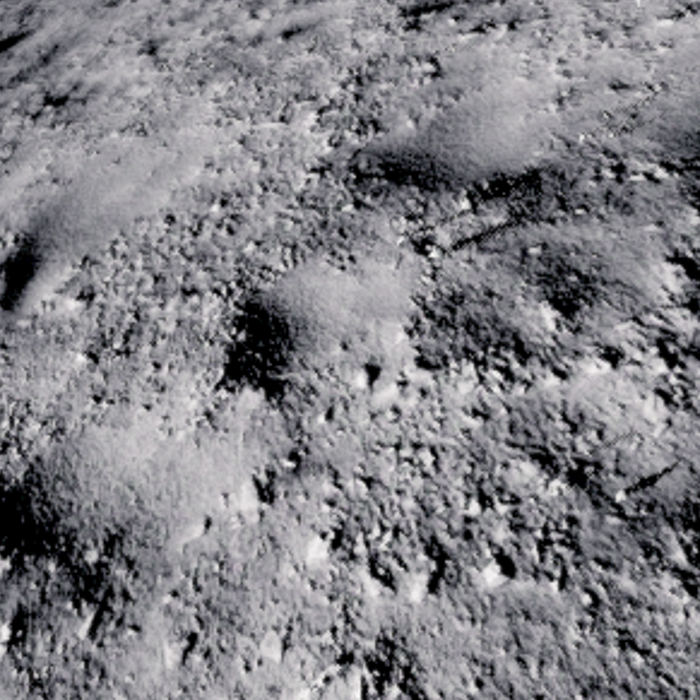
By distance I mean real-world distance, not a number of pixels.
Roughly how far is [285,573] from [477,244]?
4.71 feet

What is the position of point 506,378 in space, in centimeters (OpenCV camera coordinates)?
(50, 9, 239)

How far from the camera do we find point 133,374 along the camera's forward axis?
3.40 metres

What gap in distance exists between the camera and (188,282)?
3777 mm

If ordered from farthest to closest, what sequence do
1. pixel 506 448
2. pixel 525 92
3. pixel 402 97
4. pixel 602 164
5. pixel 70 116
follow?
pixel 70 116 → pixel 402 97 → pixel 525 92 → pixel 602 164 → pixel 506 448

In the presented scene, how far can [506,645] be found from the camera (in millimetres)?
1792

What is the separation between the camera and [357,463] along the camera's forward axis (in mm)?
2427

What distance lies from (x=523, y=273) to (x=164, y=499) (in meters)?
1.45

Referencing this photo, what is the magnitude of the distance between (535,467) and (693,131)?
5.45 feet

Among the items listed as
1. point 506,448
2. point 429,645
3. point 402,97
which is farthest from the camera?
point 402,97

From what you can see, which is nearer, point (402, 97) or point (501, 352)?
point (501, 352)

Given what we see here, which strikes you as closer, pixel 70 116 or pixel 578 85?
pixel 578 85

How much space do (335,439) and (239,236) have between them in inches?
65.6

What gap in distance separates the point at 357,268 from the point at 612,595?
1821mm

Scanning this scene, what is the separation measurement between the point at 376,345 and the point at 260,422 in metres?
0.48

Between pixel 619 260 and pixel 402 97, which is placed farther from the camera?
pixel 402 97

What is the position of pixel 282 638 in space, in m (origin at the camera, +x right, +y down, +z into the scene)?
(-0.16, 0.75, 2.10)

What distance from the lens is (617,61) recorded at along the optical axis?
3519 mm

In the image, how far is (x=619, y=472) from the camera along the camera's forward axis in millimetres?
1964

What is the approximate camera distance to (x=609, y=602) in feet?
5.71

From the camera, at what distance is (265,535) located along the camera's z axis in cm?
239

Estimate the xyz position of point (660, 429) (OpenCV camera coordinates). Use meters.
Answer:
(0.85, 0.21, 2.00)

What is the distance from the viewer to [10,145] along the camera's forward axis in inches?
280
